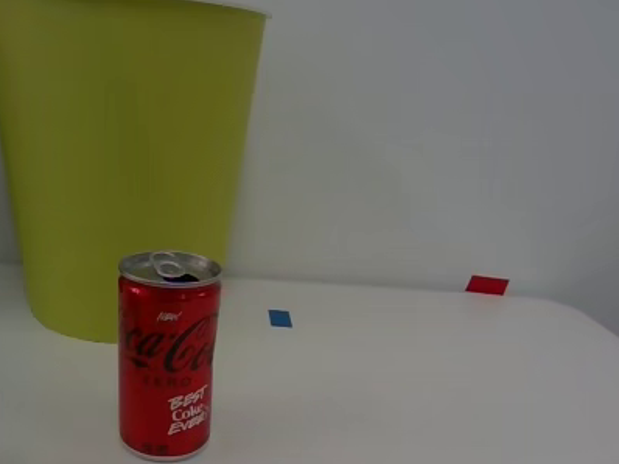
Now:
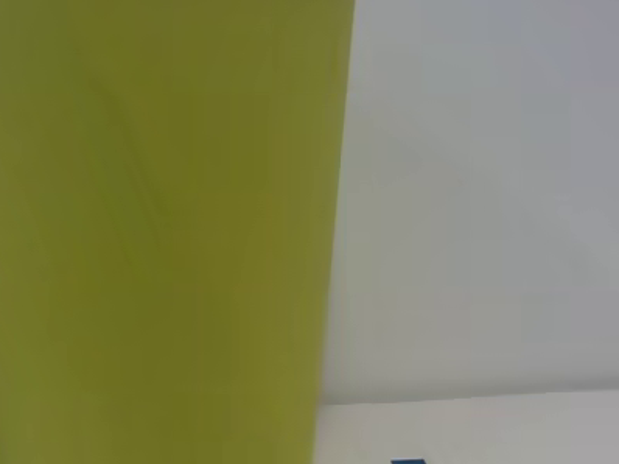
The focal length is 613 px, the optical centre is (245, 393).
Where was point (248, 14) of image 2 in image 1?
[197, 44]
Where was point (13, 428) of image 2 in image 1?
[47, 249]
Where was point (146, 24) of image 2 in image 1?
[147, 45]
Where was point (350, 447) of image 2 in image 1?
[245, 301]
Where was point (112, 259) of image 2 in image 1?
[116, 160]
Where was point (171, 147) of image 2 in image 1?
[153, 106]
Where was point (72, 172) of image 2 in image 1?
[101, 112]
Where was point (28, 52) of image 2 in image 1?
[88, 51]
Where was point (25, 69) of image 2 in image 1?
[85, 59]
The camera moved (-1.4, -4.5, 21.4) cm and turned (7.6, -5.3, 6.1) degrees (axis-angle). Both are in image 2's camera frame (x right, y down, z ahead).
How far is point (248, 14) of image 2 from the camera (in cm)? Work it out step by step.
In image 1: (197, 44)
Lens distortion: small
Without the rotation = (197, 44) rotated by (-7.6, 5.3, -6.1) degrees = (225, 150)
Parallax in y = 150 - 14 = 136 px
Pixels from centre = 150 - 393 = -243 px
Depth = (focal length * move down - pixels from centre * move ahead) / parallax = (613 * (-4.5) - (-243) * 21.4) / 136 = (-2758.5 - (-5200.2)) / 136 = 2441.7 / 136 = 18.0 cm
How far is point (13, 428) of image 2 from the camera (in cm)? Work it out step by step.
In image 1: (47, 249)
Lens distortion: small
Without the rotation = (47, 249) rotated by (-7.6, 5.3, -6.1) degrees = (102, 353)
Parallax in x = 102 - 13 = 89 px
Pixels from centre = 102 - 245 = -143 px
Depth = (focal length * move right - pixels from centre * move ahead) / parallax = (613 * (-1.4) - (-143) * 21.4) / 89 = (-858.2 - (-3060.2)) / 89 = 2202 / 89 = 24.7 cm
